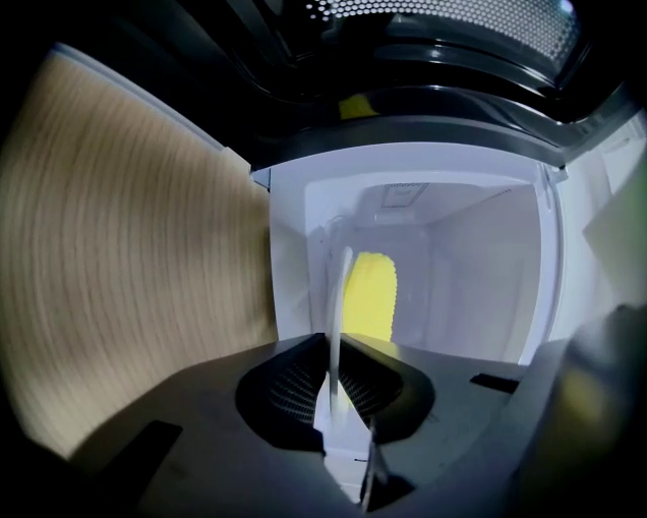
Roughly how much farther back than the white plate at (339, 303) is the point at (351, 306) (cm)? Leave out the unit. 2.4
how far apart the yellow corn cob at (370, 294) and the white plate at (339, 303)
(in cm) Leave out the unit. 4.3
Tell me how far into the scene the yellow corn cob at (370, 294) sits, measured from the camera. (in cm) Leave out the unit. 13.1
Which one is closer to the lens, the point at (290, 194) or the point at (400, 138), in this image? point at (400, 138)
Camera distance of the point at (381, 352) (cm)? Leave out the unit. 6.9
